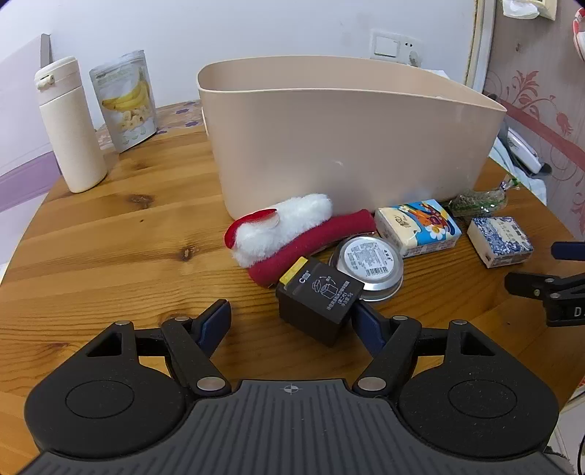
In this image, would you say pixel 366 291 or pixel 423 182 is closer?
pixel 366 291

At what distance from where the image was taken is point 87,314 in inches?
6.30

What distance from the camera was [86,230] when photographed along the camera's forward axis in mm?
227

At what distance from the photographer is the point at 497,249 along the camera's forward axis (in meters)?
0.183

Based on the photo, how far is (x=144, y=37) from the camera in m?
0.402

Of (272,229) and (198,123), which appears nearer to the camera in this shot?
(272,229)

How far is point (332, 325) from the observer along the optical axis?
0.440ft

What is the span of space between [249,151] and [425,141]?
0.130 m

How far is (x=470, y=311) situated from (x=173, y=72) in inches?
26.02

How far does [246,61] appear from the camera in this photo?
0.898 ft

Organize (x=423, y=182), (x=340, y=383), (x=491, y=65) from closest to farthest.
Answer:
1. (x=340, y=383)
2. (x=423, y=182)
3. (x=491, y=65)

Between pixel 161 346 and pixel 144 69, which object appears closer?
pixel 161 346

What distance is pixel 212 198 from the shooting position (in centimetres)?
26.0

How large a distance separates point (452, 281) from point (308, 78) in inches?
11.35

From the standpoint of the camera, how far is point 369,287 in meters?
0.164

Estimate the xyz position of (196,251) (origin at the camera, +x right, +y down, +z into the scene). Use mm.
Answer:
(-76, 9, 209)

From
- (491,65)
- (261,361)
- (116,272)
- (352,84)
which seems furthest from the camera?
(491,65)

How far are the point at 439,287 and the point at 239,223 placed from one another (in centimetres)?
15.2

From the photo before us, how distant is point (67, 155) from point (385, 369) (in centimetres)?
37.4

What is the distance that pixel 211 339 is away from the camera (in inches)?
4.36

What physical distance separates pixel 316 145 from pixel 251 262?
0.270 ft

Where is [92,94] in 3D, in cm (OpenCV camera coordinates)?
(-46.1, -33.6, 44.0)

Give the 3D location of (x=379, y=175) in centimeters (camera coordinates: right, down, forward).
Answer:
(6.6, -4.8, 19.4)
